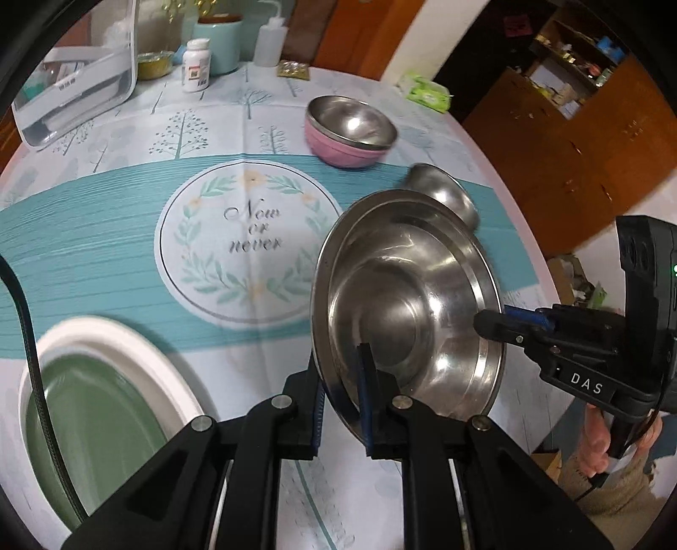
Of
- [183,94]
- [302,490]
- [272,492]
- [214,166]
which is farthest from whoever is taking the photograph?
[183,94]

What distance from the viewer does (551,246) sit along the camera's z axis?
50.81 inches

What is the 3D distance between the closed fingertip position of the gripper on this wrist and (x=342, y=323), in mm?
25

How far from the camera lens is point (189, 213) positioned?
227 mm

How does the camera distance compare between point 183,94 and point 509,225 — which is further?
point 509,225

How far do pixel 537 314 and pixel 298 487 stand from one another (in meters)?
0.23

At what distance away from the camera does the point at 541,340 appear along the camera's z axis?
113 mm

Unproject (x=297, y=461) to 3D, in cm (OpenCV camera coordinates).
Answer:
(-3.2, 14.0, 17.5)

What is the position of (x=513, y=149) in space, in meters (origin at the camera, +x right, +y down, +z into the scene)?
(1.281, -1.002, 1.377)

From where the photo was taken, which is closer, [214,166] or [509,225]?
[214,166]

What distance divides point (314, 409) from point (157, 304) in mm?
184

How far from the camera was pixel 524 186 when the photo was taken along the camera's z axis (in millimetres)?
1379

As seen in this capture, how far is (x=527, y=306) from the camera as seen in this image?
1.161 feet

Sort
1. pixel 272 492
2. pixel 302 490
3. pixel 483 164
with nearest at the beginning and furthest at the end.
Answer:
pixel 272 492 < pixel 302 490 < pixel 483 164

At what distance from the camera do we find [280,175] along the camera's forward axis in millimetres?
284

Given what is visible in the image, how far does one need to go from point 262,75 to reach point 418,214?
490mm

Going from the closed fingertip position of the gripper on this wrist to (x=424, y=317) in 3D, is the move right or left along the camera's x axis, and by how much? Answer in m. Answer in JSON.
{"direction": "right", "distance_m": 0.061}

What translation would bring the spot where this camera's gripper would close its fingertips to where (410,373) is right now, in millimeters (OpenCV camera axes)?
(49, 22, 31)

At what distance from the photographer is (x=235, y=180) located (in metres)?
0.26

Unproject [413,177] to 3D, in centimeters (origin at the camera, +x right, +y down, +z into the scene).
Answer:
(9.1, -13.1, 28.2)

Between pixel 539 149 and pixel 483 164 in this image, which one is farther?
pixel 539 149

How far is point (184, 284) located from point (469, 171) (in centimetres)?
54.9

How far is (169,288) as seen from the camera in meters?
0.19

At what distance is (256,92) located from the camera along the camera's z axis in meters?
0.35

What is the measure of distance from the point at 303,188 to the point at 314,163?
0.177ft

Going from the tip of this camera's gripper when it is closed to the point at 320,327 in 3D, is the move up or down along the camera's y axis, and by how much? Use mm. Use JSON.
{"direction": "up", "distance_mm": 19}

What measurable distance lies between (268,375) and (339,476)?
108 mm
